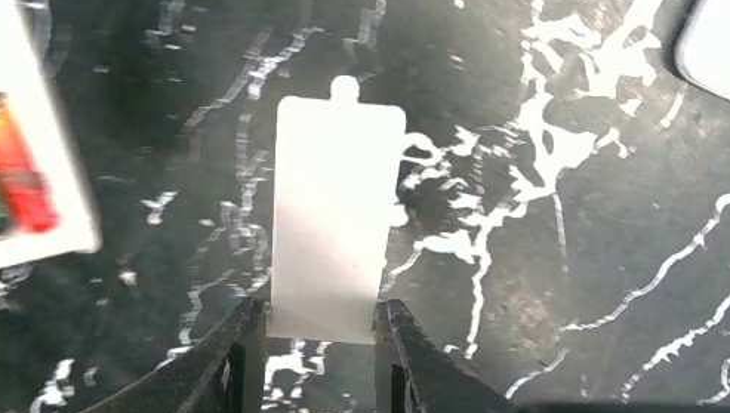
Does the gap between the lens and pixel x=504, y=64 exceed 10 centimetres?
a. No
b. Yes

b

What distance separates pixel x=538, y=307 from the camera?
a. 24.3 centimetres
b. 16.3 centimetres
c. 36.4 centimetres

a

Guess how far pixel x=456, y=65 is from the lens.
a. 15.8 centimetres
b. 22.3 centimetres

b

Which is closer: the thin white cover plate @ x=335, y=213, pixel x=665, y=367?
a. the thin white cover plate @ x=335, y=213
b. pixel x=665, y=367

a

